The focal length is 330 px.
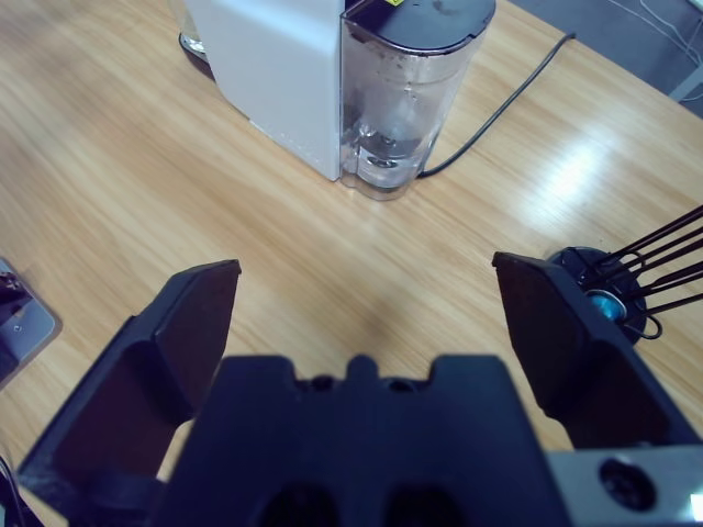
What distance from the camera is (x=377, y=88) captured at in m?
0.226

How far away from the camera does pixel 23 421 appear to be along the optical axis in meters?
0.256

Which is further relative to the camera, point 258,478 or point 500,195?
point 500,195

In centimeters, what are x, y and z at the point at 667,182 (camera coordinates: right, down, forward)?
(37.3, -11.7, 38.8)

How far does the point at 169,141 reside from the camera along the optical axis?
355 mm

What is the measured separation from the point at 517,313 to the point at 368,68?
0.193m

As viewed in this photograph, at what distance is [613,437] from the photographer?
0.227 ft

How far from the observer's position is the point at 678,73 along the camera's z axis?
162.2 centimetres

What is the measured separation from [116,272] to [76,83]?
25.9cm

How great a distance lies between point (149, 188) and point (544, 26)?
57.4 cm

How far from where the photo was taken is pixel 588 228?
1.174ft

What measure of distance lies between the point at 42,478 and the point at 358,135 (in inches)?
11.10

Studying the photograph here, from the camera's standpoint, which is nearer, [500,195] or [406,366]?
[406,366]

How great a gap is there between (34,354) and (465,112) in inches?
19.88

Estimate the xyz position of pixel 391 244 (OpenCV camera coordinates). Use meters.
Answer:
(0.032, -0.036, 0.334)

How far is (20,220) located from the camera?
1.026 ft

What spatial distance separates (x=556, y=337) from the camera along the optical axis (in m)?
0.083

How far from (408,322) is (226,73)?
1.003 ft

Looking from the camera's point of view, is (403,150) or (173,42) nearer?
(403,150)

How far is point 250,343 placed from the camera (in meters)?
0.291

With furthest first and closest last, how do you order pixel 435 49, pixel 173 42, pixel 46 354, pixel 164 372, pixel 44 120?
pixel 173 42 → pixel 44 120 → pixel 46 354 → pixel 435 49 → pixel 164 372

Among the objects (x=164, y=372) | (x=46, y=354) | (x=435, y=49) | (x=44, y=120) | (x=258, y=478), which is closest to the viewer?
(x=258, y=478)

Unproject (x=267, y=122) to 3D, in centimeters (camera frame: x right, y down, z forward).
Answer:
(-9.8, -16.5, 34.4)
